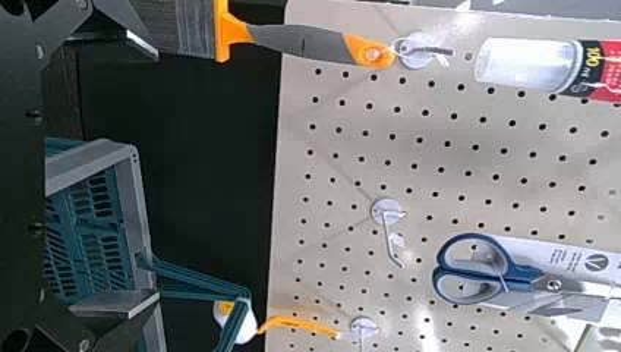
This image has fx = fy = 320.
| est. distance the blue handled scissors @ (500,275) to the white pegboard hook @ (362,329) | 0.216 m. |
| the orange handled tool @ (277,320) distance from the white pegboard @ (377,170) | 0.238 m. |
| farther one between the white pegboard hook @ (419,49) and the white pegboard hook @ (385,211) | The white pegboard hook @ (385,211). |
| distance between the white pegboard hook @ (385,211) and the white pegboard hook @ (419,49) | 0.175 m. |
